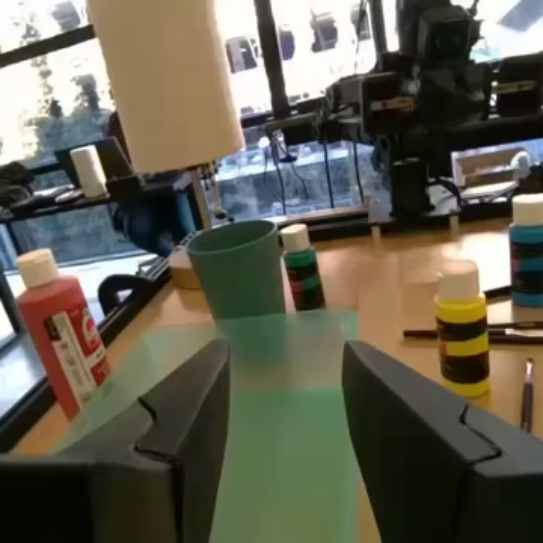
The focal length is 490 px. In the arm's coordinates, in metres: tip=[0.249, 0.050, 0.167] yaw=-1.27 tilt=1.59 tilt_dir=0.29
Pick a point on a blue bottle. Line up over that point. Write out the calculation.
Blue bottle: pixel (531, 233)
Spot straight below the gripper: below the image
Gap right in the image ≈ 0.230 m
Gap up in the image ≈ 0.315 m
Image right, in the arm's axes = (cos(yaw), sin(yaw)) = (cos(-1.27), sin(-1.27)) = (0.296, -0.955)
Image up, in the arm's axes = (-sin(yaw), cos(yaw)) = (0.955, 0.296)
Move = gap right × image right + gap up × image up = 0.230 × (0.296, -0.955) + 0.315 × (0.955, 0.296) = (0.369, -0.126) m
Target = tip + move = (0.249, 0.050) + (0.369, -0.126) = (0.618, -0.076) m
Distance to move = √(0.369² + (-0.126)²) = 0.390 m
Lined up before the move (within 0.02 m)? 0.390 ≥ 0.02, so no
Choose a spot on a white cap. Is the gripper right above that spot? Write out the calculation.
White cap: pixel (35, 263)
Spot straight below the gripper: below the image
Gap right in the image ≈ -0.172 m
Gap up in the image ≈ 0.252 m
Image right, in the arm's axes = (cos(yaw), sin(yaw)) = (cos(-1.27), sin(-1.27)) = (0.296, -0.955)
Image up, in the arm's axes = (-sin(yaw), cos(yaw)) = (0.955, 0.296)
Move = gap right × image right + gap up × image up = -0.172 × (0.296, -0.955) + 0.252 × (0.955, 0.296) = (0.190, 0.239) m
Target = tip + move = (0.249, 0.050) + (0.190, 0.239) = (0.439, 0.289) m
Distance to move = √(0.190² + 0.239²) = 0.305 m
Lined up (within 0.02 m)? 0.305 ≥ 0.02, so no
